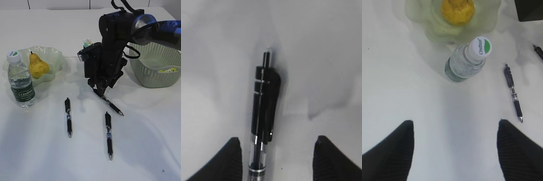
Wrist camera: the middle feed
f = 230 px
- the pen near column 261, row 109 camera distance (centimeters): 14
- in-hand camera vertical offset from the gripper's centerline to the pen near column 261, row 109 (centimeters): 1 up
